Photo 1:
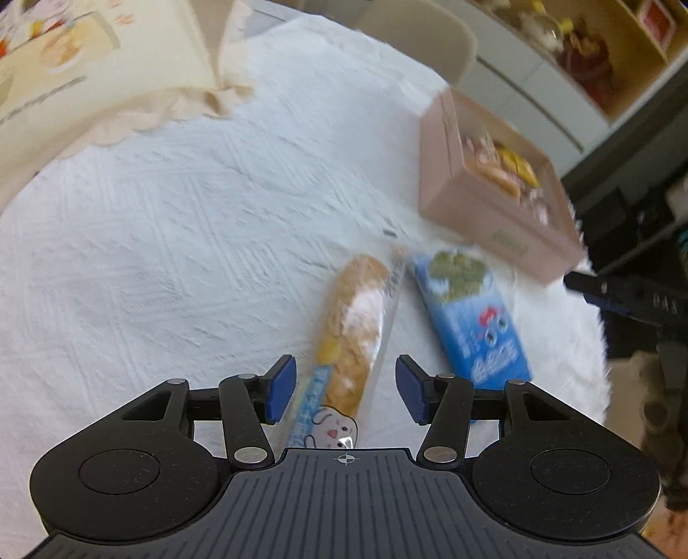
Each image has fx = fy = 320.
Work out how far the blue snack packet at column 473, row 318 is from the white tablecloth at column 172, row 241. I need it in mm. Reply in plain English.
Approximately 224 millimetres.
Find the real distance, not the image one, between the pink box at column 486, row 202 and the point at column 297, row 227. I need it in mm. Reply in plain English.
It comes to 167 millimetres.
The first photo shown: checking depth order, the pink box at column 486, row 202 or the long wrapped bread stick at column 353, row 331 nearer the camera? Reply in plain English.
The long wrapped bread stick, it seems.
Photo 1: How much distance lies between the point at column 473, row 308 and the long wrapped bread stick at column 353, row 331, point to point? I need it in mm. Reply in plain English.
The distance is about 114 millimetres.
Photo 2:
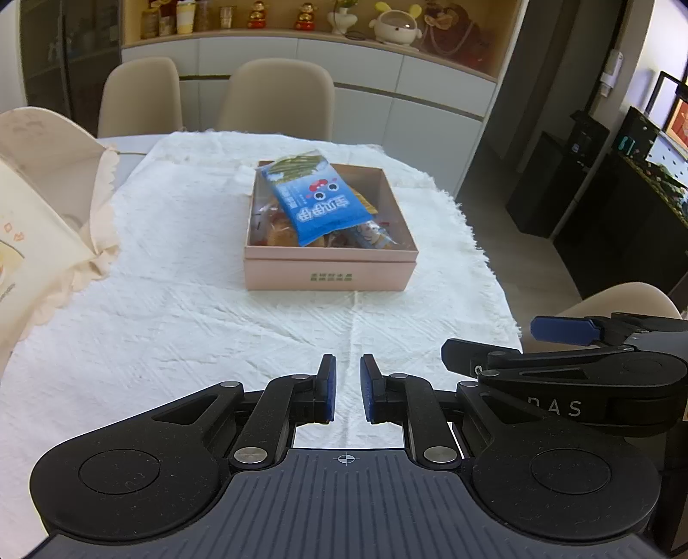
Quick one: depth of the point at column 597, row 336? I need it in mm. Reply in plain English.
Roughly 158 millimetres.
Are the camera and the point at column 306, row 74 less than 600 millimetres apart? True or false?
false
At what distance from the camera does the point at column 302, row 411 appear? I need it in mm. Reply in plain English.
I'd say 92 millimetres.
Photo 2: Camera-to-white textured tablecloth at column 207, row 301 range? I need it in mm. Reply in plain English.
Roughly 349 millimetres from the viewpoint.
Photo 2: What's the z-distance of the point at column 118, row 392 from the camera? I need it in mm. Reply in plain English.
The depth is 255 millimetres.
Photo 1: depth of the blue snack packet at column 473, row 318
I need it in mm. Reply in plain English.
Estimated at 236 millimetres.
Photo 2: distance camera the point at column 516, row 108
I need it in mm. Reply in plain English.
Maybe 2403 millimetres.
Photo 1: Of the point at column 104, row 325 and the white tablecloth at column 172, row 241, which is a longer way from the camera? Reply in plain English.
The white tablecloth at column 172, row 241 is more distant.
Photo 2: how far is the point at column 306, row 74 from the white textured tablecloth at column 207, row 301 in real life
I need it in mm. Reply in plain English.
Straight line: 882 millimetres.
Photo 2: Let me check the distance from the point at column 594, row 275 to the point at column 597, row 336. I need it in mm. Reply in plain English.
About 2153 millimetres.
